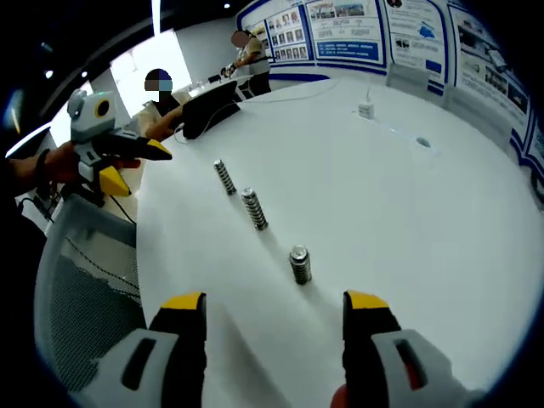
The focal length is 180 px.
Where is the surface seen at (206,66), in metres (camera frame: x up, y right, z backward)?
(3.403, -1.621, -2.973)

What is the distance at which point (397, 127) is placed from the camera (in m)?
0.334

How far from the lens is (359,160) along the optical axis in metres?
0.269

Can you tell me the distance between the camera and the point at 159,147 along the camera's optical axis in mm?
209

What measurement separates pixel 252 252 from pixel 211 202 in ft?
0.387

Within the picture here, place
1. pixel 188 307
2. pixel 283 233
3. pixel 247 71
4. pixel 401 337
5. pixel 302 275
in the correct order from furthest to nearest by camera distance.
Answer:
pixel 247 71 > pixel 283 233 > pixel 302 275 > pixel 188 307 > pixel 401 337

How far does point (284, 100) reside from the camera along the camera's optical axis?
1.842 feet

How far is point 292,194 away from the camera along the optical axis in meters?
0.245

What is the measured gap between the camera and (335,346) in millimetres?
117

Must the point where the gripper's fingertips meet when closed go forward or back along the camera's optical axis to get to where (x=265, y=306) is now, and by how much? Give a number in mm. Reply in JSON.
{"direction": "forward", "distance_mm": 29}

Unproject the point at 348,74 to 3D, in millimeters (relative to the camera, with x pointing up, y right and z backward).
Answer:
(1837, 977, -1744)

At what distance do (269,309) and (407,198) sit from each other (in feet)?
0.742

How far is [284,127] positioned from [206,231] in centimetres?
30.5

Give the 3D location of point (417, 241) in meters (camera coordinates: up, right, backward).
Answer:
(-0.037, 0.167, -0.159)

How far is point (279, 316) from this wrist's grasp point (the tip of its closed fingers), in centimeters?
4.2

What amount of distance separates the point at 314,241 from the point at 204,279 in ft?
0.436

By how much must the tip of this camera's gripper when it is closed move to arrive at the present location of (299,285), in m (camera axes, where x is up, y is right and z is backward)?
(-0.011, 0.019, -0.038)

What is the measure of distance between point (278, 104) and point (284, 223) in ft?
1.626

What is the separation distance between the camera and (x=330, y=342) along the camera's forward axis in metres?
0.120

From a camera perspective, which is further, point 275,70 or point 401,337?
point 275,70

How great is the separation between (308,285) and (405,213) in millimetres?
155

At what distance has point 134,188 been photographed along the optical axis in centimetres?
205.0

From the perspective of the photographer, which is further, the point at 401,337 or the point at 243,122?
the point at 243,122

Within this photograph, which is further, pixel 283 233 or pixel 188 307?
pixel 283 233

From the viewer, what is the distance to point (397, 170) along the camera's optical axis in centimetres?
23.8

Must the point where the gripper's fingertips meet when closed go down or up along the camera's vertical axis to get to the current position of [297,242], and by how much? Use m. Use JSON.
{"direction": "up", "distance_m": 0.026}

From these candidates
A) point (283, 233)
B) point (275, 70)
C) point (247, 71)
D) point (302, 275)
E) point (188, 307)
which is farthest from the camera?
point (275, 70)
